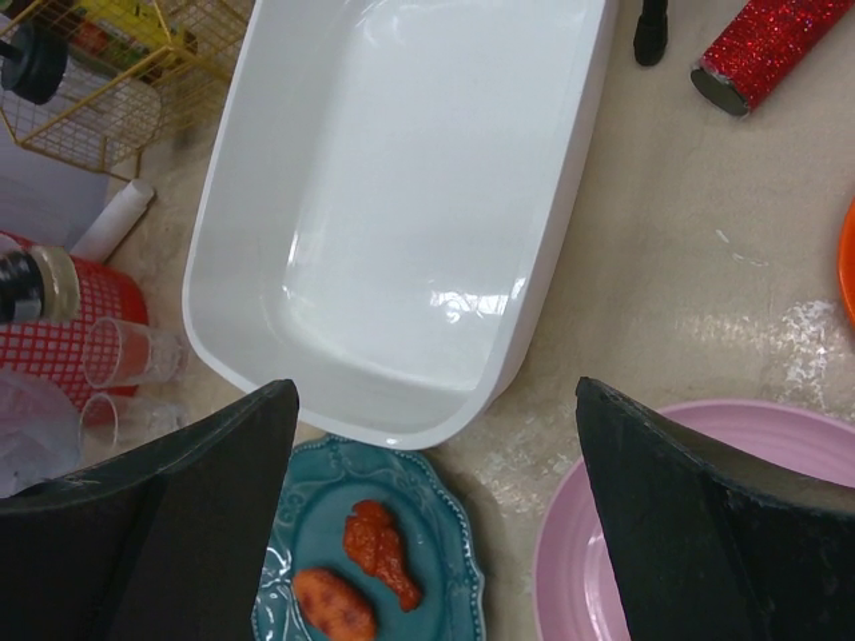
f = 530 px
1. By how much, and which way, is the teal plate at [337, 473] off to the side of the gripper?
7.2 cm to the left.
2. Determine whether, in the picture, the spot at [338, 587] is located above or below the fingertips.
Below.
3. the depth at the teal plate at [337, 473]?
37.9 cm.
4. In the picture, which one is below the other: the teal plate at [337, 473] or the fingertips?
The teal plate at [337, 473].
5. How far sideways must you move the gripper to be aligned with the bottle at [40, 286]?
19.0 cm to the left.
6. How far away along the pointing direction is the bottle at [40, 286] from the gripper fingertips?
9.4 cm.
